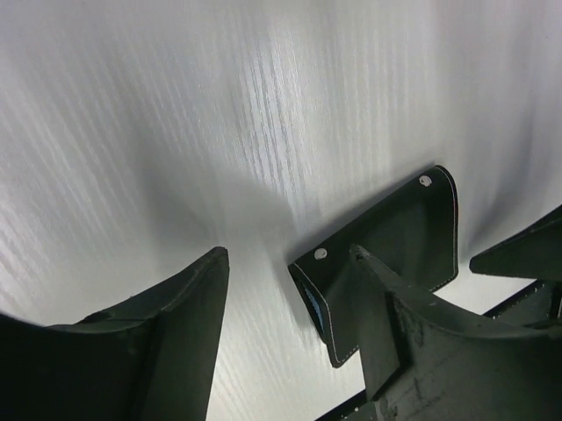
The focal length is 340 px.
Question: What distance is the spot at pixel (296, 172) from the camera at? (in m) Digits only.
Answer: 0.160

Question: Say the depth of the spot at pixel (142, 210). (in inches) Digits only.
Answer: 5.3

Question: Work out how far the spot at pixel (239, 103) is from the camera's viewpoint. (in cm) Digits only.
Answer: 13.8

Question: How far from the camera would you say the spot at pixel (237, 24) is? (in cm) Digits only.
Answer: 12.7

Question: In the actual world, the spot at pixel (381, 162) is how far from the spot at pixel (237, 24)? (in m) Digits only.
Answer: 0.097

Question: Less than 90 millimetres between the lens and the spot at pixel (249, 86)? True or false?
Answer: false

